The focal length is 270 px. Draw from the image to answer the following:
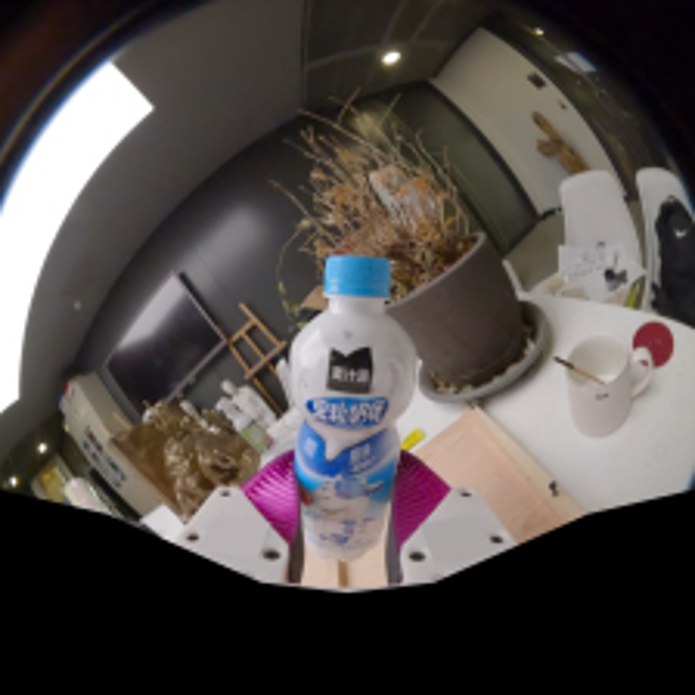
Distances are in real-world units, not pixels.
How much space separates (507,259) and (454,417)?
3.221 metres

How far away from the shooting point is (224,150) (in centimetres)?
186.3

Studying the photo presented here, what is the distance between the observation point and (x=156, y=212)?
1866 mm

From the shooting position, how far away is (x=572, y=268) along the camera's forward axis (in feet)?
2.710

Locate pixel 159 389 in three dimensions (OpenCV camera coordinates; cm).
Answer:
(-199.8, 45.8, 231.8)

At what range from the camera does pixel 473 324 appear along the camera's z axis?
348mm

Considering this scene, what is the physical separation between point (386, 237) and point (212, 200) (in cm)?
254.8

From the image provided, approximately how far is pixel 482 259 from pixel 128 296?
3155mm

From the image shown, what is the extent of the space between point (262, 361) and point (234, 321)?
0.466 m

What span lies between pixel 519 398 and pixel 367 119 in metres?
3.370

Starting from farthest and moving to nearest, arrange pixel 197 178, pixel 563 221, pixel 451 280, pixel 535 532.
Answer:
pixel 563 221 > pixel 197 178 > pixel 451 280 > pixel 535 532

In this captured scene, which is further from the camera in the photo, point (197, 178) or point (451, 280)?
point (197, 178)

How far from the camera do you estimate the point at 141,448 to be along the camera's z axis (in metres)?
0.573

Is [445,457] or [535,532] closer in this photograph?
[535,532]

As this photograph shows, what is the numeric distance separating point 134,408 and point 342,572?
3.219 meters

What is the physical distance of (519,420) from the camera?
30.1 centimetres

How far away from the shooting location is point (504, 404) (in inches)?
13.63

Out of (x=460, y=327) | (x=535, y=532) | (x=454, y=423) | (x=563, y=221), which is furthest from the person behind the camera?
(x=563, y=221)

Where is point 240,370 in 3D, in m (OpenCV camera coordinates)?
(-1.051, 0.239, 2.472)

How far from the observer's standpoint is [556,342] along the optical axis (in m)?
0.346

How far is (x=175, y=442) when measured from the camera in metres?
0.649

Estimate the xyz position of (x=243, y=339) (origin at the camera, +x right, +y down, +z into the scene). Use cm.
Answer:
(-99.4, -5.9, 242.2)

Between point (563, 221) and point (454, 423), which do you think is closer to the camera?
point (454, 423)
